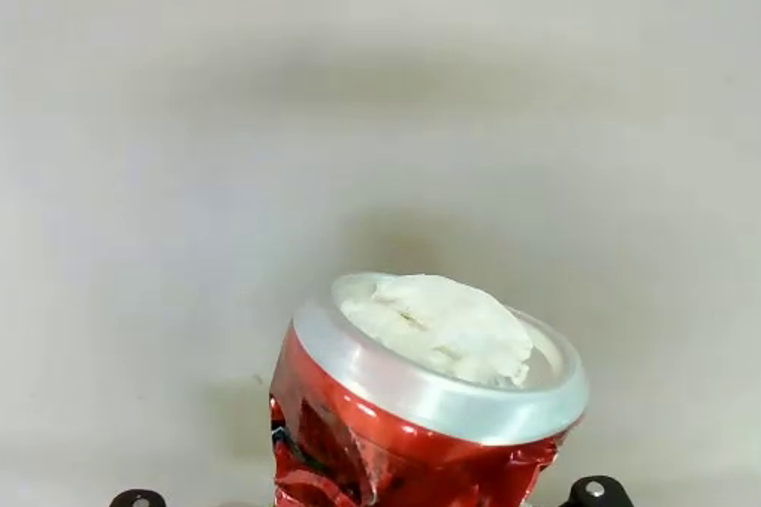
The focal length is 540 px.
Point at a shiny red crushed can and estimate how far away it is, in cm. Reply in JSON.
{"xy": [407, 464], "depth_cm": 9.8}
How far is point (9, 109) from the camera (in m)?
0.151
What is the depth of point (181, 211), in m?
0.162
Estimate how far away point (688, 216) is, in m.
0.161
